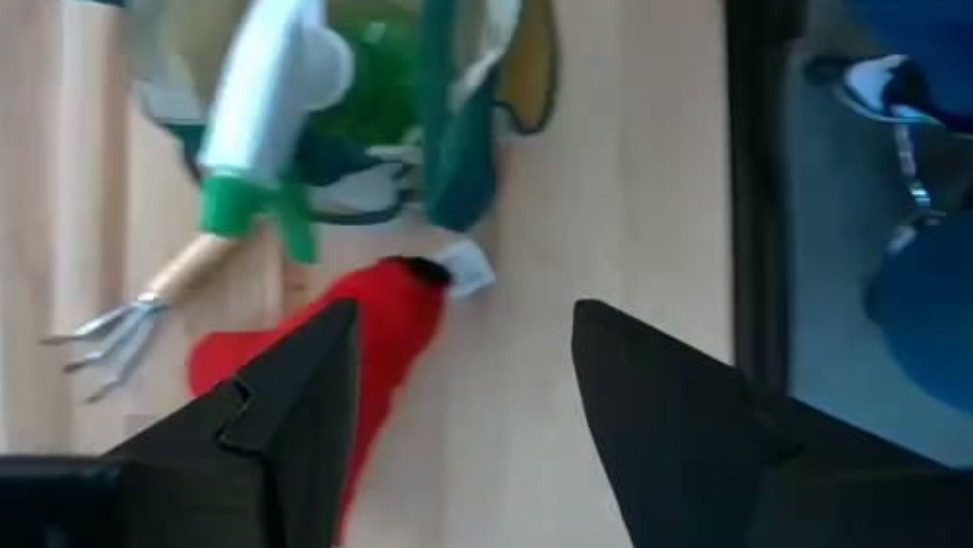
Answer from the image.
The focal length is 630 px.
distance, fingertips to the green-and-white spray bottle at pixel x=288, y=72 (centimeters): 10.0
distance, fingertips to the wooden handle at pixel x=162, y=292 (centimeters): 27.3
